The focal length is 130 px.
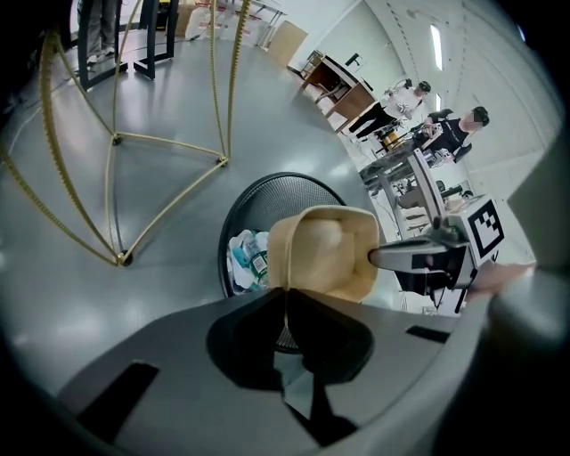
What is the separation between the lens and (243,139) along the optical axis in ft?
1.622

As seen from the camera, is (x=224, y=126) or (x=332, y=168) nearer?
(x=224, y=126)

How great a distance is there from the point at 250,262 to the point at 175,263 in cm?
20.7

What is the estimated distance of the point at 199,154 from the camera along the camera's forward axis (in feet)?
1.253

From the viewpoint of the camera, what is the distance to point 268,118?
0.611 m

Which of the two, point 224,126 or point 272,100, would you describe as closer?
point 224,126

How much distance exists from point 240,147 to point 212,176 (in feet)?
0.605

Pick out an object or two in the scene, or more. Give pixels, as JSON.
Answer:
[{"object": "container", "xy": [322, 252]}]

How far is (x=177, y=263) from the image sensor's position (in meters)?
0.285

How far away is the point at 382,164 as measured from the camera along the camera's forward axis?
3.665 ft

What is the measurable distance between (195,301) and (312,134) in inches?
39.92

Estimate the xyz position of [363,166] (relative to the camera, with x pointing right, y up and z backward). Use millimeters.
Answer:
(1314, 964, -1958)

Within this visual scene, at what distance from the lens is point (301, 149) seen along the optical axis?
0.659m

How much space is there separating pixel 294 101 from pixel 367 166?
1.018m

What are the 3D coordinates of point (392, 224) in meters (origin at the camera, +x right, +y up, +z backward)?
(1.827, -0.007, -1.936)

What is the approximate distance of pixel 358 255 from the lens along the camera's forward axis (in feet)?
0.579

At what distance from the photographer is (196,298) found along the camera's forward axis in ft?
0.931
